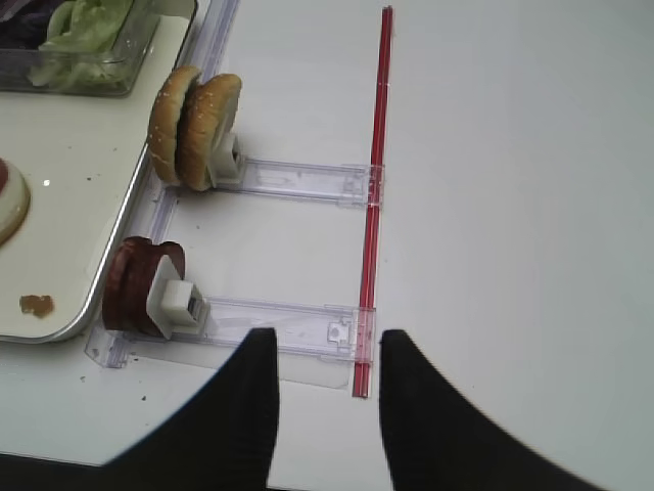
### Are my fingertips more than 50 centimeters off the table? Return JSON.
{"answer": false}

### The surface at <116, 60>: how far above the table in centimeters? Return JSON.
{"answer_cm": 3.7}

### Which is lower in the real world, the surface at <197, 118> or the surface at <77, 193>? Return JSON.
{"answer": "surface at <77, 193>"}

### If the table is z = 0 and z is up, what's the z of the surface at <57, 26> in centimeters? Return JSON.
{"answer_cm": 3.8}

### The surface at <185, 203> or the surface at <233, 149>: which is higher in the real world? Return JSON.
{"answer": "surface at <233, 149>"}

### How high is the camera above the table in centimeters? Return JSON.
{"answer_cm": 33.4}

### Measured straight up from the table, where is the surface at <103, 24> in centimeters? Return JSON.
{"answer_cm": 4.3}

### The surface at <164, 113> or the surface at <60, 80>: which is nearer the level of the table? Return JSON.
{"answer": "surface at <60, 80>"}

